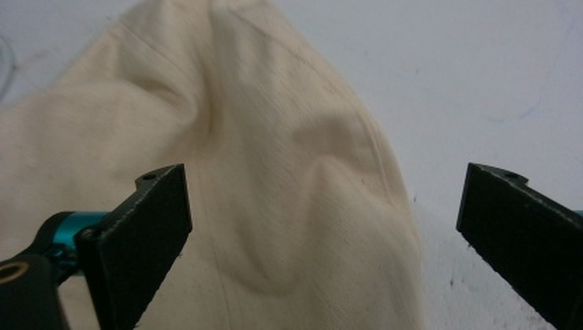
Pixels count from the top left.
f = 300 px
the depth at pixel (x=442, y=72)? 20.6 centimetres
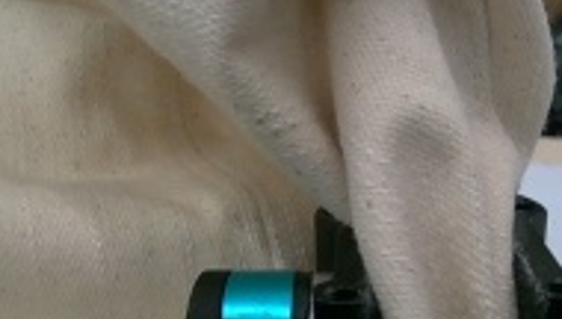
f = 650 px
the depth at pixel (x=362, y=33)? 9.0 centimetres
